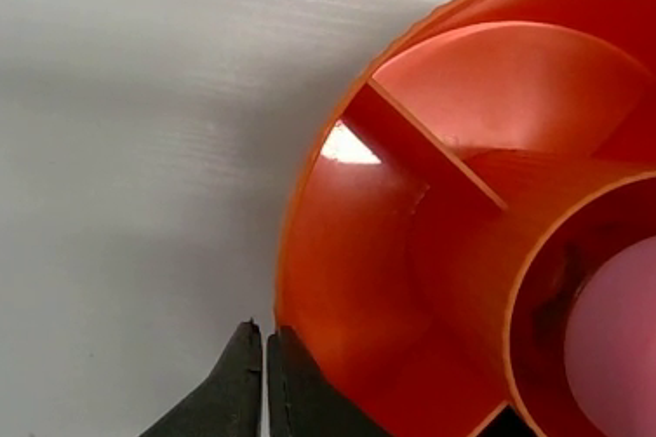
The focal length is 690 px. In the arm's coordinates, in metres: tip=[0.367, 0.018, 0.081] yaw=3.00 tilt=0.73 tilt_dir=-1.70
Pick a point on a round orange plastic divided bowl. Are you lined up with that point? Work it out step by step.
Round orange plastic divided bowl: pixel (595, 101)
Going straight down, the gripper lands at: (270, 267)
Offset right in the picture ≈ 0.091 m
Offset up in the picture ≈ 0.054 m
Picture right, in the arm's axes = (cos(yaw), sin(yaw)) = (cos(3.00), sin(3.00)) = (-0.990, 0.141)
Picture up, in the arm's axes = (-sin(yaw), cos(yaw)) = (-0.141, -0.990)
Move = offset right × picture right + offset up × picture up = 0.091 × (-0.990, 0.141) + 0.054 × (-0.141, -0.990) = (-0.098, -0.041) m
Goal = tip + move = (0.367, 0.018) + (-0.098, -0.041) = (0.269, -0.023) m
Length of the move = √((-0.098)² + (-0.041)²) = 0.106 m
Lined up (within 0.02 m)? 0.106 ≥ 0.02, so no
